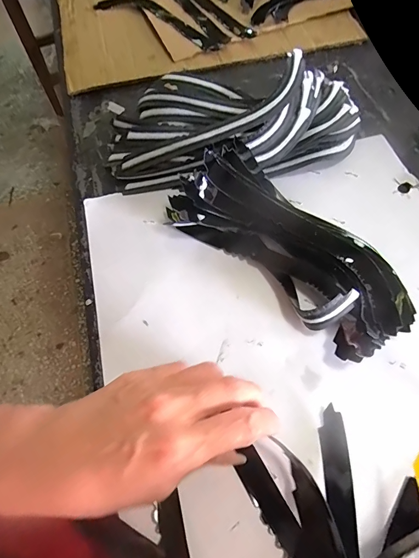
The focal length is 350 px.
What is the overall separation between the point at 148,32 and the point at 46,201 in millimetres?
1044

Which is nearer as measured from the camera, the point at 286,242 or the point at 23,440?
the point at 23,440

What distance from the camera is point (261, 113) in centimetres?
31.9

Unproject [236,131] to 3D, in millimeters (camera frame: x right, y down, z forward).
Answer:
(24, -135, 323)

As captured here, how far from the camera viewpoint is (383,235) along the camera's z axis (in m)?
0.32

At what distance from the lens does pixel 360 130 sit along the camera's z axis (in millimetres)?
379

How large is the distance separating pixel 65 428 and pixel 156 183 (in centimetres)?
23.9

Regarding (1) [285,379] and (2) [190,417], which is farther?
(1) [285,379]

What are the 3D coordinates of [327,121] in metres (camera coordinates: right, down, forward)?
(0.114, -0.151, 0.341)

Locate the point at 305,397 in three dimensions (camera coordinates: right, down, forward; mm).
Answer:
(69, 86, 257)

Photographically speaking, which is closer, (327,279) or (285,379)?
(285,379)

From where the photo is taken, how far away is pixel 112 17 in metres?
0.49

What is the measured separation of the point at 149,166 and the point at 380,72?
0.32m

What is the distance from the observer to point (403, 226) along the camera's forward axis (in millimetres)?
321

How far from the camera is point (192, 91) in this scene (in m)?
0.35

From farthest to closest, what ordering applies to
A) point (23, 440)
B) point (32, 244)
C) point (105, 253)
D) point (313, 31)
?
point (32, 244), point (313, 31), point (105, 253), point (23, 440)

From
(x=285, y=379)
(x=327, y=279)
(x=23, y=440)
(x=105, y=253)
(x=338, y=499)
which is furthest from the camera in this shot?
(x=105, y=253)

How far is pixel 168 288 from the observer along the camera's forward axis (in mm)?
299

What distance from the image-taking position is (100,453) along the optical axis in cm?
17.7

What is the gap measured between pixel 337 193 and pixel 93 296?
0.25 m

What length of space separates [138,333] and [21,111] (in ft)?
5.86

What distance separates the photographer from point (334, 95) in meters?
0.35

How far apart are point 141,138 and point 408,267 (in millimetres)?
271
